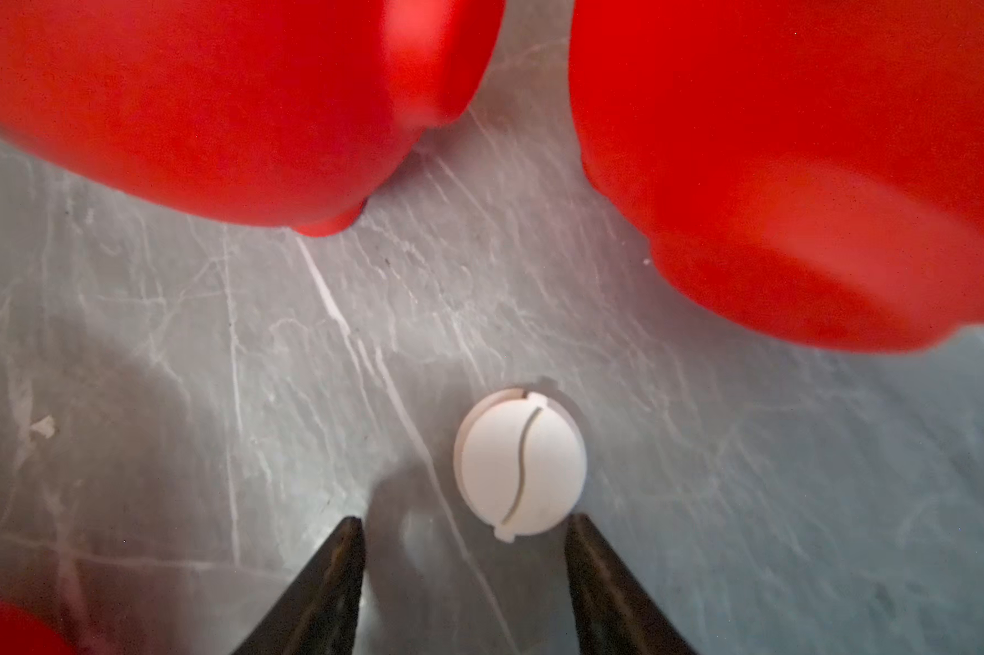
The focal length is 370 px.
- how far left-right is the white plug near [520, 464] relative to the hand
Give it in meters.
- 0.014 m to the right
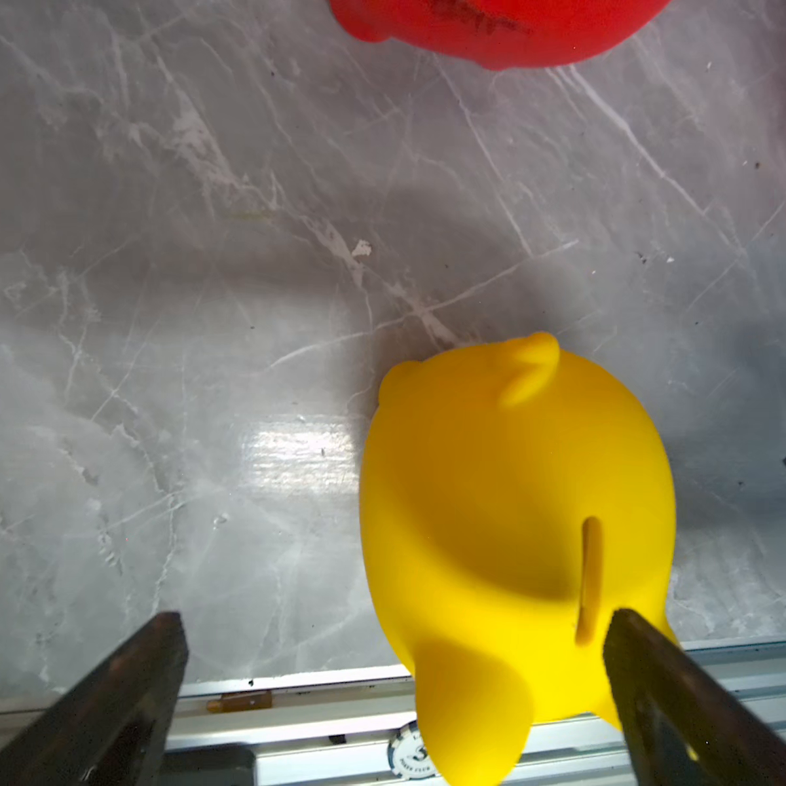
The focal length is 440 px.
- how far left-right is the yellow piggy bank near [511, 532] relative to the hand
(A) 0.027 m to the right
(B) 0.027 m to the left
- (A)
